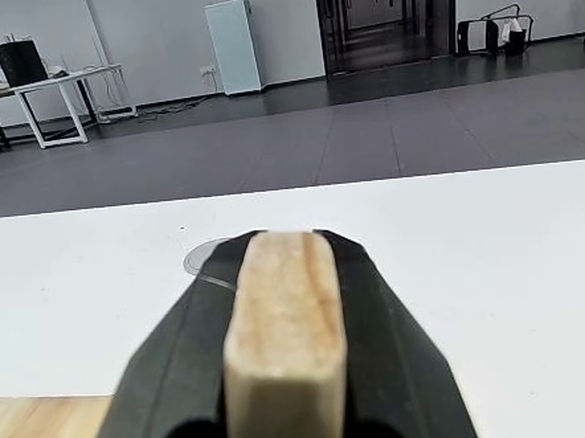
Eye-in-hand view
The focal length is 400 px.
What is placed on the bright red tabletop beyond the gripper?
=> The tabletop is white rather than red, and a round gray disc-like feature is visible on it.
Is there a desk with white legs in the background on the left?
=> Yes, a desk with white legs stands in the background on the left.
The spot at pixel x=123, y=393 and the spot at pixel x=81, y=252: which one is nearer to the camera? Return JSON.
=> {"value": "spot at pixel x=123, y=393"}
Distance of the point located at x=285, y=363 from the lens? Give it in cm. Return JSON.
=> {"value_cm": 5.9}
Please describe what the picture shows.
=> The picture shows a light tan block held close to the camera between dark gripper fingers, with a white tabletop beneath it and a room with a gray floor in the background.
